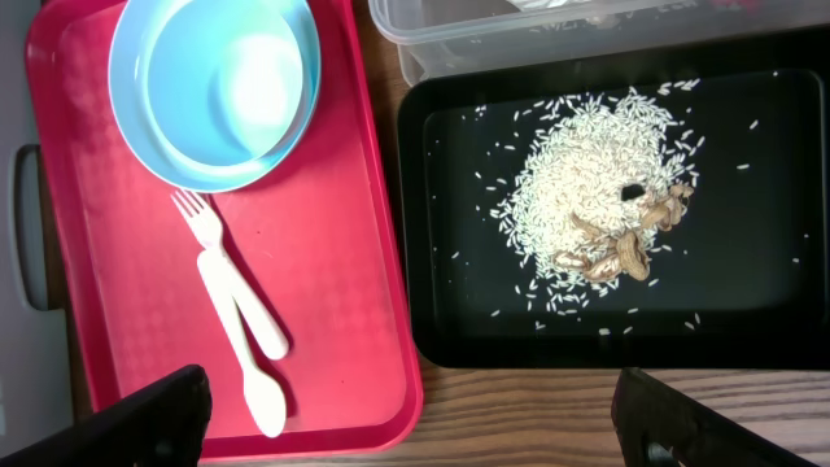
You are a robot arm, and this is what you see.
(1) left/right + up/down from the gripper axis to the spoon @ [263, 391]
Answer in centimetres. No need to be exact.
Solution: Go 12 centimetres to the left and 18 centimetres down.
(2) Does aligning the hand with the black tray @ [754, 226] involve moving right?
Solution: Yes
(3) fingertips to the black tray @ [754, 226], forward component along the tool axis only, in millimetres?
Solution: Estimated 170 millimetres.
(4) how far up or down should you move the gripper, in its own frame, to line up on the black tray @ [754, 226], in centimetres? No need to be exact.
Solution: The gripper should go 3 centimetres down.
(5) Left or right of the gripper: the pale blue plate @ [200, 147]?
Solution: My answer: left.
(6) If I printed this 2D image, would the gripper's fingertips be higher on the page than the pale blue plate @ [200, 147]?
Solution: No.
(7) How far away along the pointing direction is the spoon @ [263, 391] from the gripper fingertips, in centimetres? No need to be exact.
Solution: It's 18 centimetres.
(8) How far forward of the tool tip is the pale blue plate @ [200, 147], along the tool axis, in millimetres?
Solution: Still 253 millimetres.
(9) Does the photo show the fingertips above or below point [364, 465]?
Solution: The fingertips appear above point [364, 465] in the photo.
